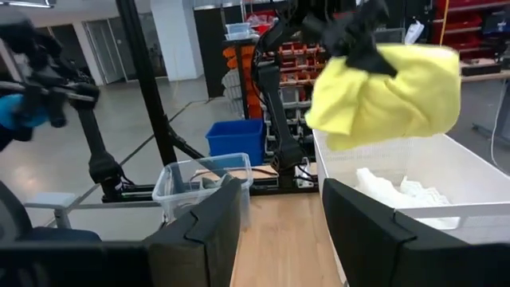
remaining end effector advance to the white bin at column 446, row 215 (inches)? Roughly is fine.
The gripper's remaining advance to be level with the white bin at column 446, row 215 is 9 in.
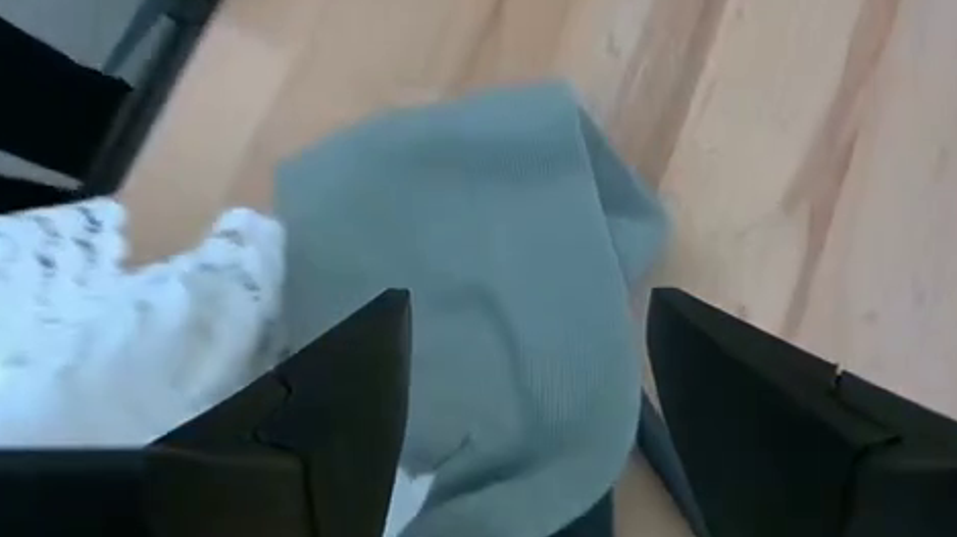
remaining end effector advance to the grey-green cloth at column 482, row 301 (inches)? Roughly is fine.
The gripper's remaining advance to be level with the grey-green cloth at column 482, row 301 is 2 in.
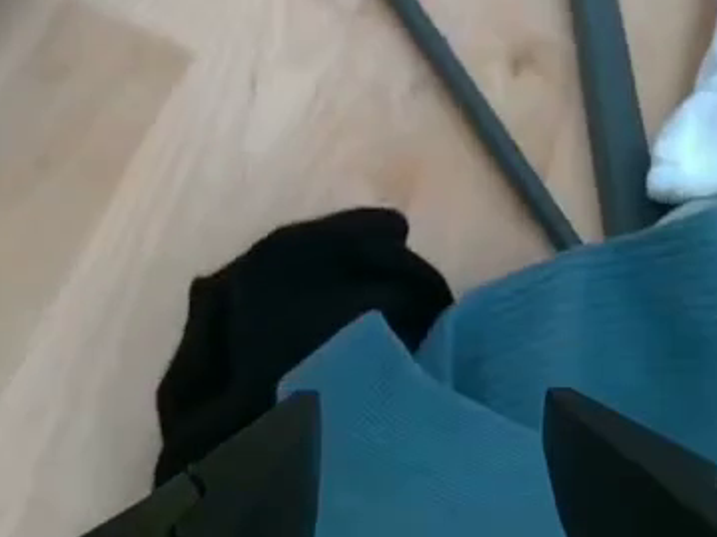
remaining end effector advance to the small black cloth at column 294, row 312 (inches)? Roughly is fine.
The gripper's remaining advance to be level with the small black cloth at column 294, row 312 is 3 in.
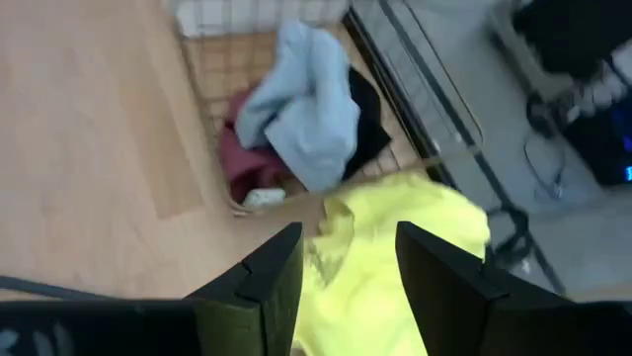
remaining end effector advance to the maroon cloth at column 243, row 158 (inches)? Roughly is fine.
The gripper's remaining advance to be level with the maroon cloth at column 243, row 158 is 8 in.
